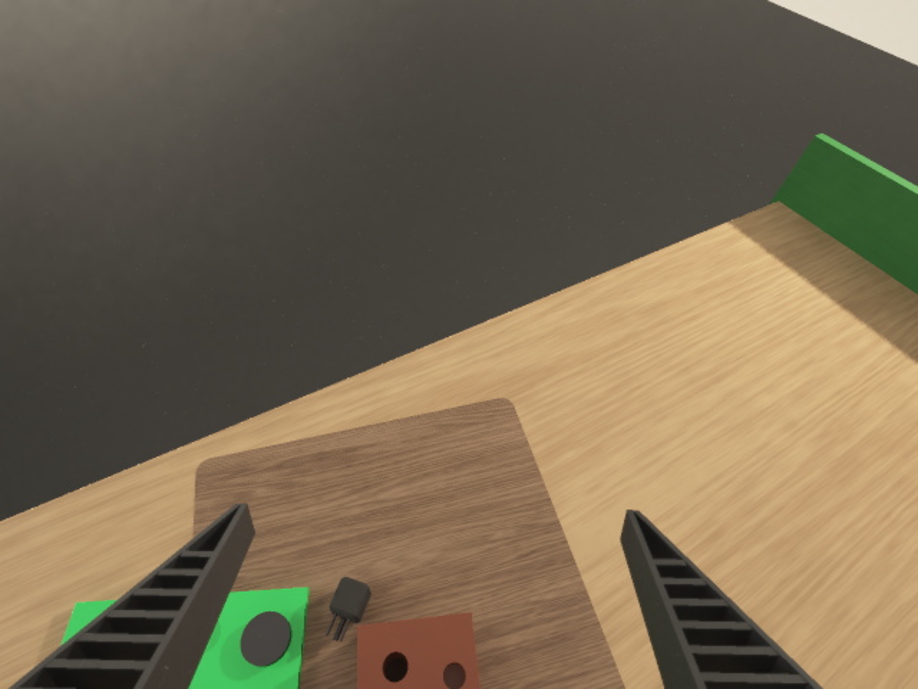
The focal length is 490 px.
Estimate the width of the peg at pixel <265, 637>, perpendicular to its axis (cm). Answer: 4.0 cm
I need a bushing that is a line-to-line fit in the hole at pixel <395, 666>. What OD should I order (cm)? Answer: 2.0 cm
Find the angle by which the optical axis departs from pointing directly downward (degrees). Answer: 38 degrees
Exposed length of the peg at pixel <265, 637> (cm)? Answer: 0.8 cm
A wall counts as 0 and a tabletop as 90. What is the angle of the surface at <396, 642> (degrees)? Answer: 90 degrees
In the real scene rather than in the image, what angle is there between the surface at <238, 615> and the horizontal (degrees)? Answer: 0 degrees
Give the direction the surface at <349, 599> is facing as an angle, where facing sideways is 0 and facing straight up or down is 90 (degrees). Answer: 89 degrees
